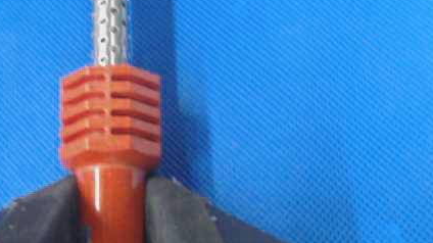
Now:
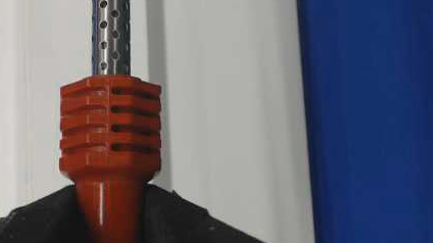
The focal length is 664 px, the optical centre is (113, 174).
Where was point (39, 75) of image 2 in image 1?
out of view
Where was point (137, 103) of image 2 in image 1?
moved
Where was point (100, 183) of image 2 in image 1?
moved
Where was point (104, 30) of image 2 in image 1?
moved
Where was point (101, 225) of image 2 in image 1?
moved
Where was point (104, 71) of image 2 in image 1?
moved
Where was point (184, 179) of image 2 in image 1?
out of view
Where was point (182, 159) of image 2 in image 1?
out of view
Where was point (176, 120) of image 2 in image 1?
out of view
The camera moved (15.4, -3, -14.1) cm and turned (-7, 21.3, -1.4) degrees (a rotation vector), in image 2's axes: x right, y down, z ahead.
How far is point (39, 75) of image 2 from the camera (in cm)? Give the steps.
In image 1: out of view, so can't triangulate
Estimated depth ≈ 31.0 cm
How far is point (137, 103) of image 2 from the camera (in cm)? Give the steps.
In image 1: it moved, so can't triangulate
Estimated depth ≈ 14.9 cm
